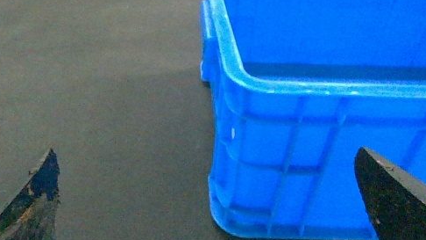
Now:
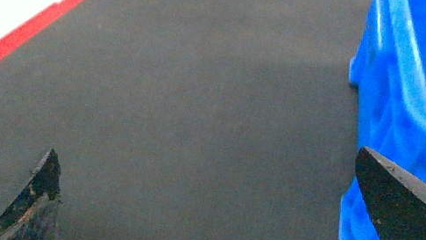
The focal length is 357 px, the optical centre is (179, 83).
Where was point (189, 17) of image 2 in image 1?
[49, 47]
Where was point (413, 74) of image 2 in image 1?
[230, 49]
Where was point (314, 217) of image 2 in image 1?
[188, 199]
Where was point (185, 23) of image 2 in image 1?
[45, 53]
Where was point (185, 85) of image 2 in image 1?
[52, 111]
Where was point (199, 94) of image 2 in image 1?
[67, 116]
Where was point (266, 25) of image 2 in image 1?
[125, 46]
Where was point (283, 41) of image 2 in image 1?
[142, 57]
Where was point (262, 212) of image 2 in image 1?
[142, 208]
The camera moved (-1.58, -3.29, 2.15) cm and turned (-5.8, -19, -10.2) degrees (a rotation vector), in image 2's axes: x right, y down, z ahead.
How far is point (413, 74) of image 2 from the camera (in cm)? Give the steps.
Same point in image 1: (230, 49)
Lens distortion: small
With the camera's turn undone = (230, 49) rotated by (5.8, 19, 10.2) degrees = (373, 28)
Shift in y = 28 - 74 = -46 px
Pixels from centre = 28 - 83 = -55 px
Depth = (focal length * move down - pixels from centre * move ahead) / shift = (357 * (-3.29) - (-55) * 2.15) / (-46) = (-1174.53 - (-118.25)) / (-46) = -1056.28 / (-46) = 23.0 cm
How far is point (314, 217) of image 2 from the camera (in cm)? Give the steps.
Same point in image 1: (188, 199)
Lens distortion: small
With the camera's turn undone = (188, 199) rotated by (5.8, 19, 10.2) degrees = (291, 176)
Shift in y = 176 - 217 = -41 px
Pixels from centre = 176 - 83 = 93 px
Depth = (focal length * move down - pixels from centre * move ahead) / shift = (357 * (-3.29) - 93 * 2.15) / (-41) = (-1174.53 - 199.95) / (-41) = -1374.48 / (-41) = 33.5 cm
